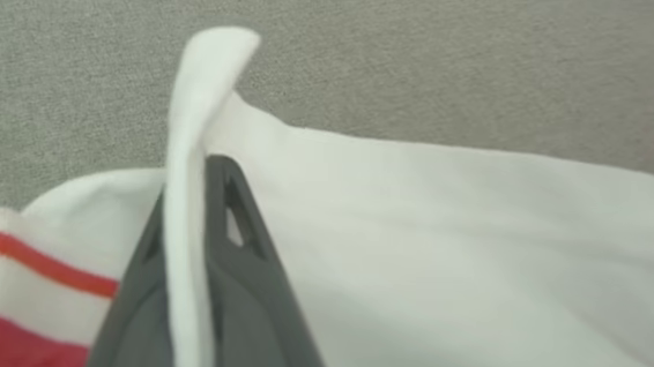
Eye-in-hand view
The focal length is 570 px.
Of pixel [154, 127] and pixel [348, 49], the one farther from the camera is pixel [348, 49].
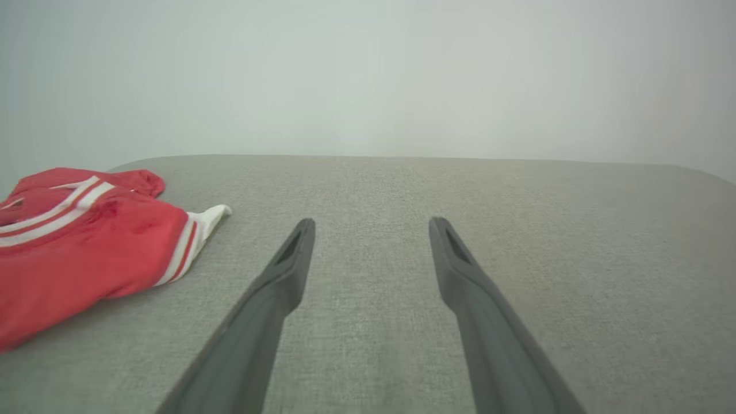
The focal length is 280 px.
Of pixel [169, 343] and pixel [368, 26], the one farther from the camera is pixel [368, 26].
